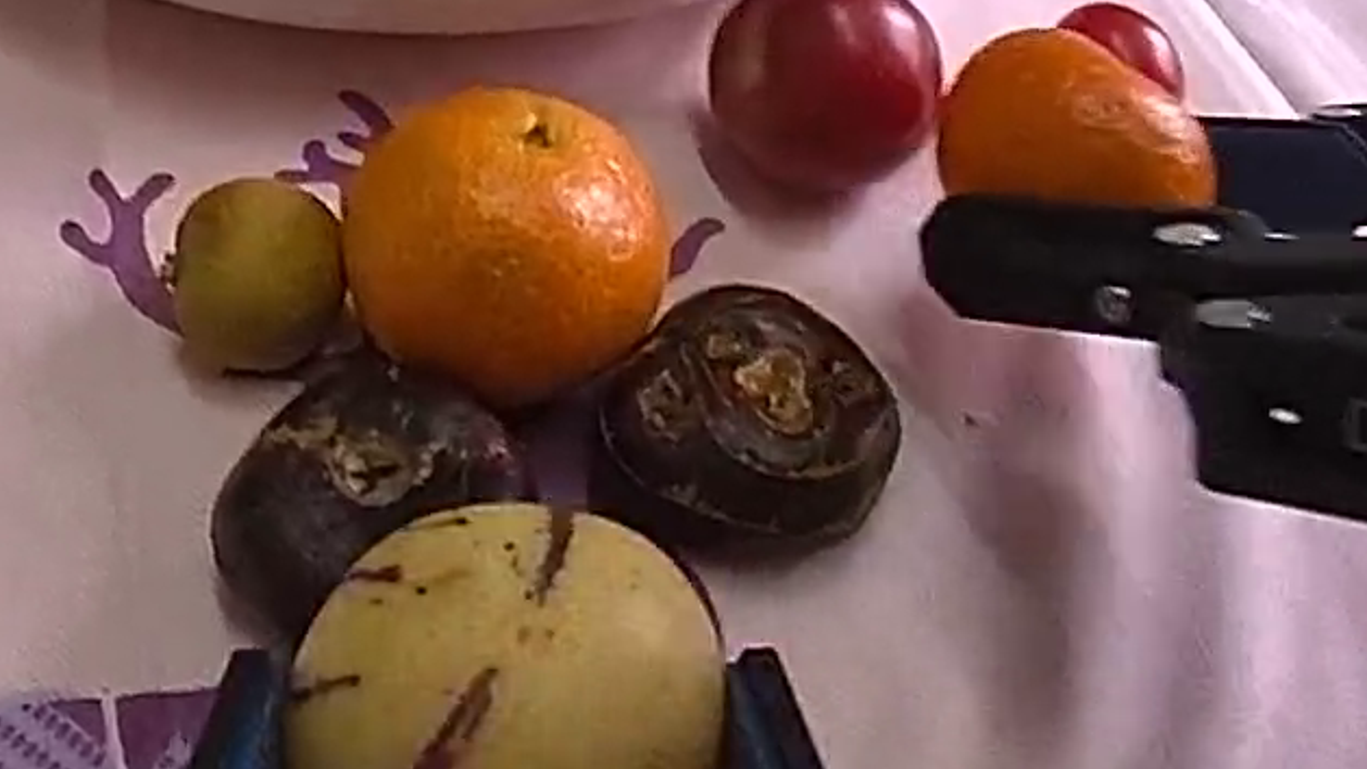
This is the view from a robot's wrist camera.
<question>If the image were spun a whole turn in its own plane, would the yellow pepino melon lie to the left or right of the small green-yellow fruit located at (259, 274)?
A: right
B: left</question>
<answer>A</answer>
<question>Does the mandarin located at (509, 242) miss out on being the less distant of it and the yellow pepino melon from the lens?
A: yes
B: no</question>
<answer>A</answer>
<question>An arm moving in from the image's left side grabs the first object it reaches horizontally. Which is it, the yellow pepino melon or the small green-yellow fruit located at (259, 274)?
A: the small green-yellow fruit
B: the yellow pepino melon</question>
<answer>A</answer>
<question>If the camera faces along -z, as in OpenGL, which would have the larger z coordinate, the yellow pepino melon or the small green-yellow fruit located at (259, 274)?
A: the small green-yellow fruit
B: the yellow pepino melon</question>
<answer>B</answer>
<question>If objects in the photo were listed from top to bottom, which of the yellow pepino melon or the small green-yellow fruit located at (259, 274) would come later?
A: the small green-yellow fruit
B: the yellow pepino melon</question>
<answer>B</answer>
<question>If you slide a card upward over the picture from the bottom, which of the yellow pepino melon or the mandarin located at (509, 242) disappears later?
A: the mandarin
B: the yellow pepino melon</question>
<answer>A</answer>
